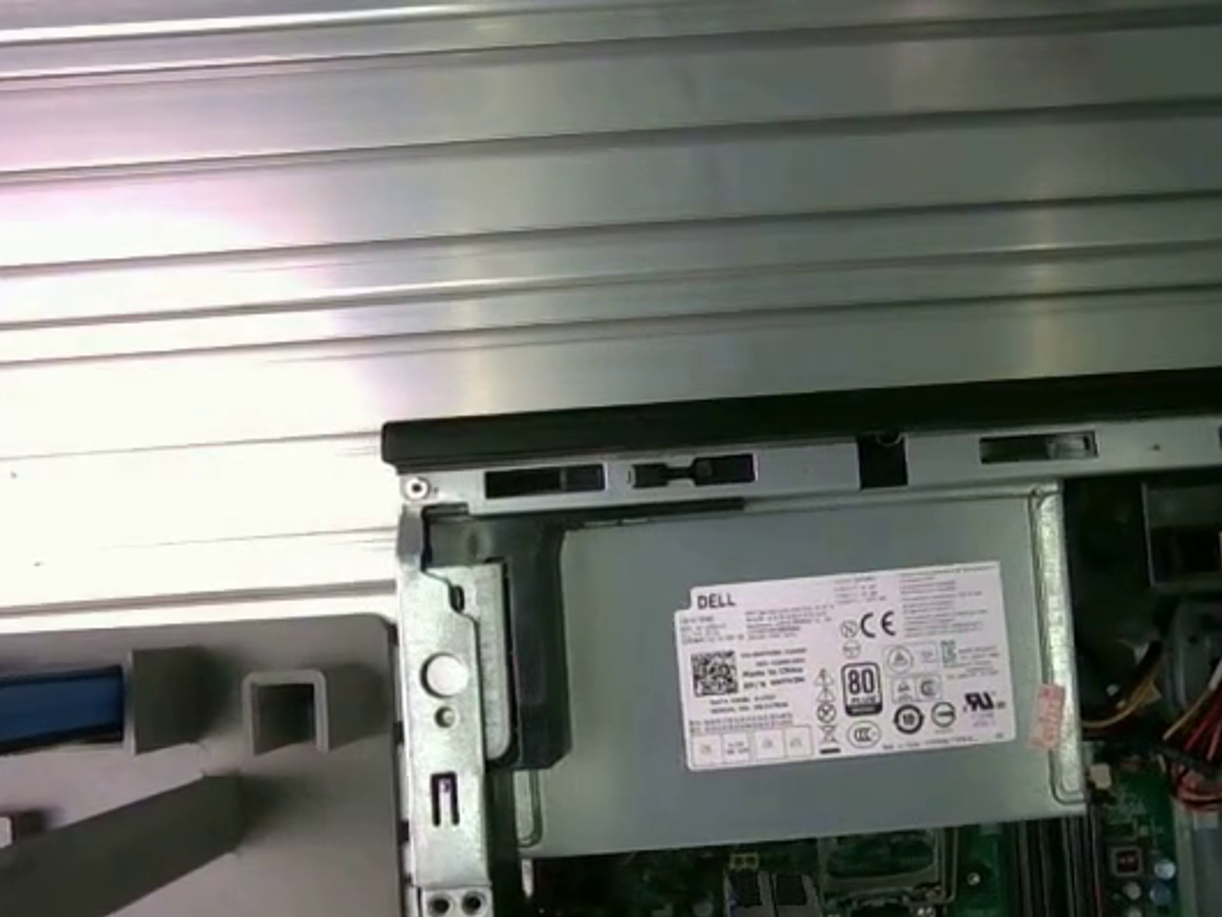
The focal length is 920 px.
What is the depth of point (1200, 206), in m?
0.382
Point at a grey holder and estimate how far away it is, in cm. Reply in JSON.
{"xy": [222, 809], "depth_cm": 35.1}
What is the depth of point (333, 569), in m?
0.372
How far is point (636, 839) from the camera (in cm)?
21.2
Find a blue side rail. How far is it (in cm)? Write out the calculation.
Pixel: (40, 705)
Edges: (43, 675), (47, 746)
Apparent size = sqrt((47 - 43)^2 + (746 - 675)^2) = 71 px
Physical size ≈ 2.3 cm
Distance from the camera = focal length * physical size / apparent size = 920 * 2.3 / 71 = 29.8 cm
